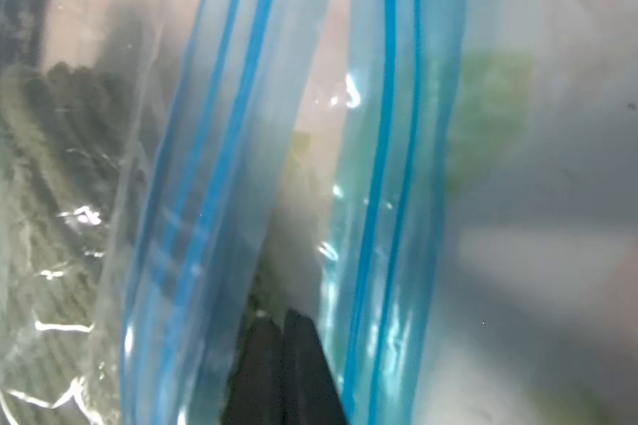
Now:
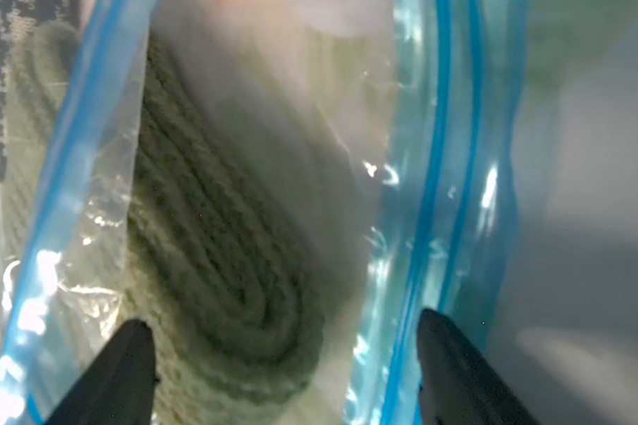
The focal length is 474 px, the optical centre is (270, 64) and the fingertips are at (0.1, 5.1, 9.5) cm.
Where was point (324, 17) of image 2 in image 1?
[279, 112]
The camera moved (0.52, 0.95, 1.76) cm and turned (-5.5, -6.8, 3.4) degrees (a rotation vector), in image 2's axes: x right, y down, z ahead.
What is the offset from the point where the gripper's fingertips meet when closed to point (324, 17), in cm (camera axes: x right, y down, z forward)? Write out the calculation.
In image 1: (279, 112)
Lens distortion: small, but non-square pixels can throw off triangulation
Depth by eye ≈ 11.7 cm
Right of the camera = (x - centre x) · depth / focal length = (324 - 270) · 11.7 / 474 = 1.3 cm
Down from the camera = (y - centre y) · depth / focal length = (17 - 64) · 11.7 / 474 = -1.2 cm
Offset = (right, down, depth) - fingertips = (1.3, -1.2, 11.7) - (0.1, 5.1, 9.5) = (1.2, -6.3, 2.2) cm
Between the fingers? no
